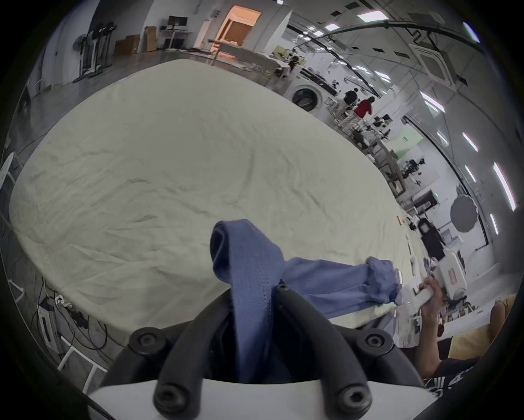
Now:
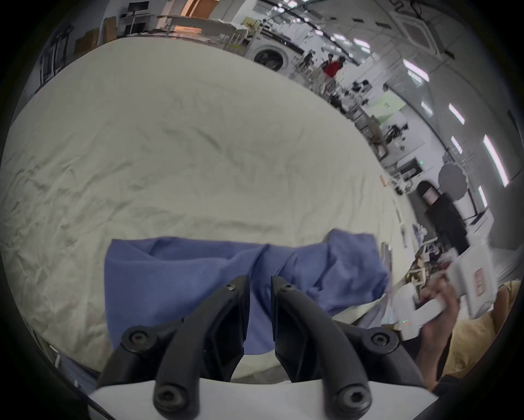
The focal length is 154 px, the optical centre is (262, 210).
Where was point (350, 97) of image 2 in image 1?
[371, 132]
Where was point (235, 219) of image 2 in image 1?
[332, 247]
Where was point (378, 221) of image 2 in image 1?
[393, 253]
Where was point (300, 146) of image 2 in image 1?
[350, 201]
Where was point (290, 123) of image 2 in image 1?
[343, 182]
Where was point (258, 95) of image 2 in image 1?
[322, 156]
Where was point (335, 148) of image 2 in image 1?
[367, 198]
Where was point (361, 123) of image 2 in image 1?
[380, 158]
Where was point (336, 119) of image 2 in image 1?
[366, 168]
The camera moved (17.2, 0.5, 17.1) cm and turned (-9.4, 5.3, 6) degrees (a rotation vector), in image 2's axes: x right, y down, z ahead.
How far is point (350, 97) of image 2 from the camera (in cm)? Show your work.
In image 1: (371, 132)
Lens distortion: too large to triangulate
Depth ≈ 342.6 cm
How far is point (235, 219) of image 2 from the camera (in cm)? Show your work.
In image 1: (332, 247)
Lens distortion: too large to triangulate
Depth ≈ 18.9 cm
